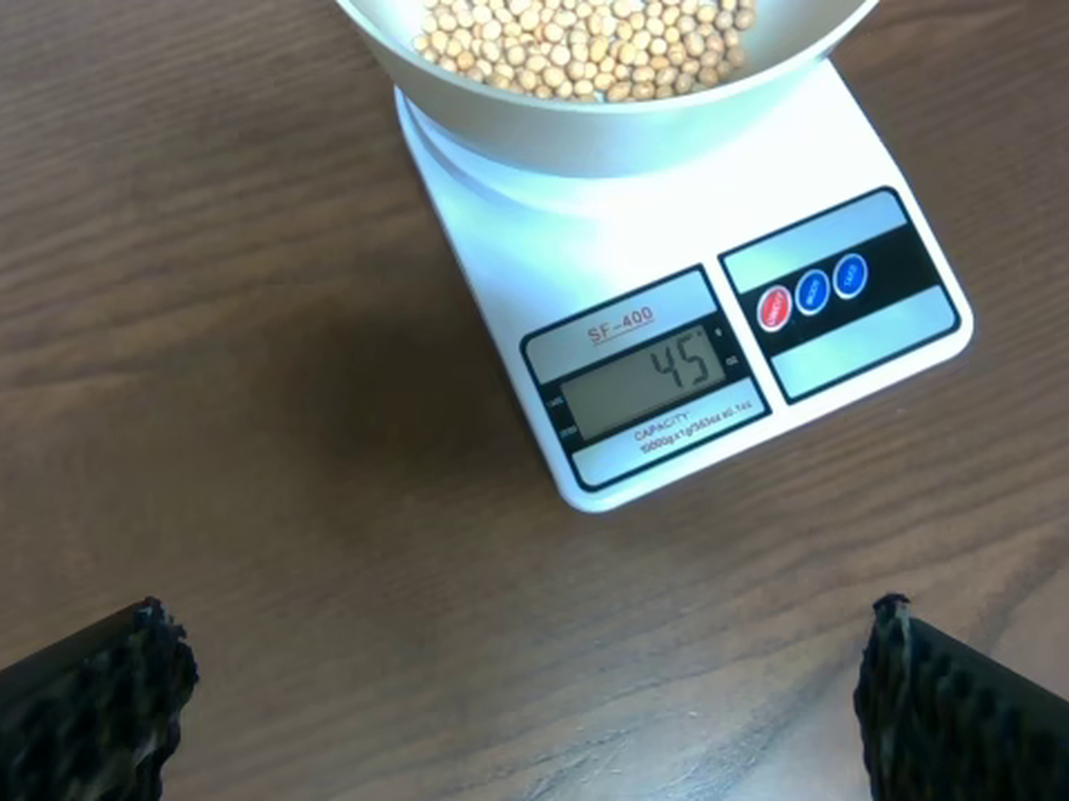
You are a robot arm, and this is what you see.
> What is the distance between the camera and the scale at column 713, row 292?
24.0cm
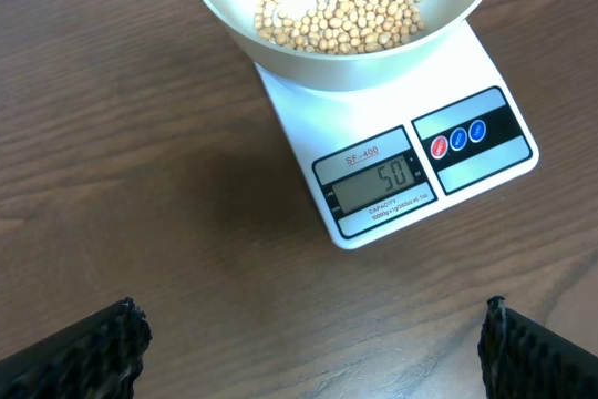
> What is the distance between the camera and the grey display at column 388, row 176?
23.4cm
